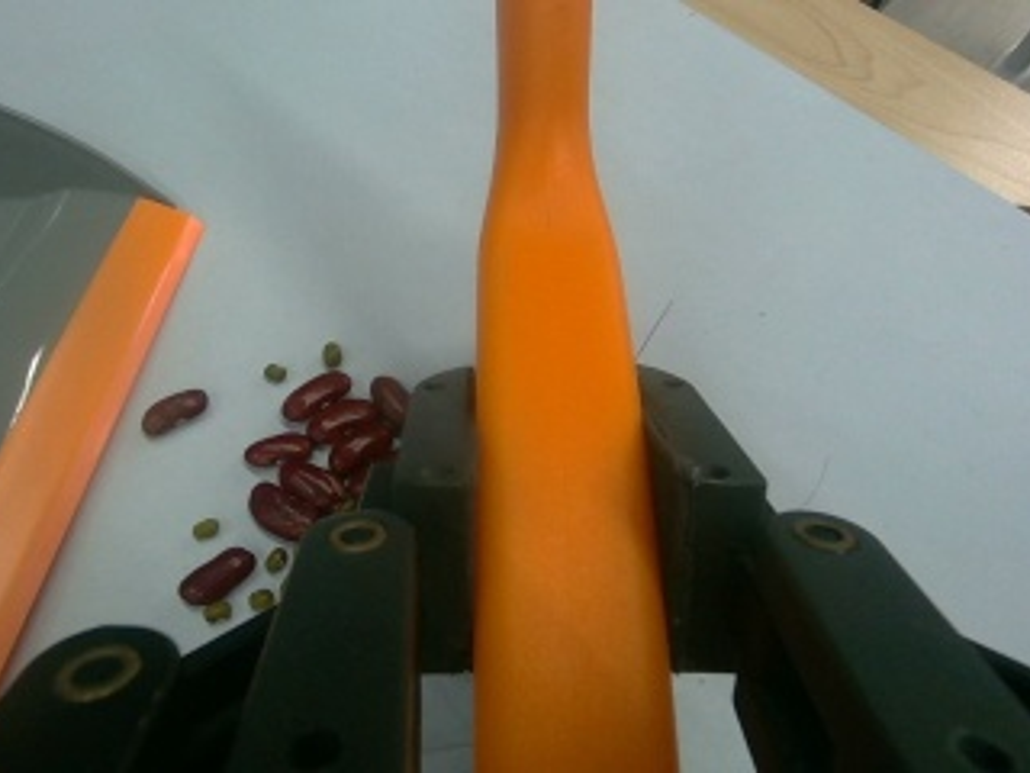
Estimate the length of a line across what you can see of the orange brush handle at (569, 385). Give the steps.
Actual size ≈ 2.1 cm
Endpoints: (478, 388), (636, 383)
Size in pixels = √((636 − 478)² + (388 − 383)²) = 158 px
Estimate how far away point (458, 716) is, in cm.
12.1
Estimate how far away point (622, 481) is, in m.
0.086
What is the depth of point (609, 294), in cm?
10.7
